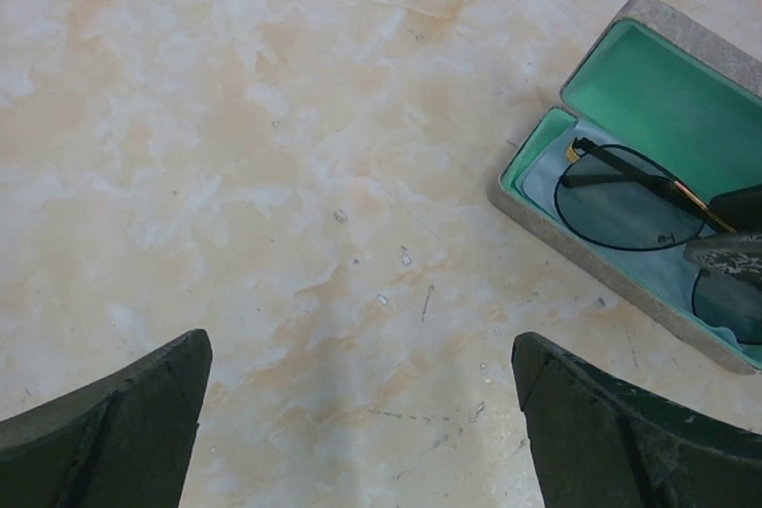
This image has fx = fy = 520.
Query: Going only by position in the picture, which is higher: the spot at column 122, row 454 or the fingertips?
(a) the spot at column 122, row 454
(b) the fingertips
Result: b
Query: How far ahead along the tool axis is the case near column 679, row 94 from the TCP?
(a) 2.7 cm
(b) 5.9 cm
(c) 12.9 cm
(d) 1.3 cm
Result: c
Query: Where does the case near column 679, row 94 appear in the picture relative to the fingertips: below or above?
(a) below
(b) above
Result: b
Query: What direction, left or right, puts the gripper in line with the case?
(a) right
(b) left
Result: a
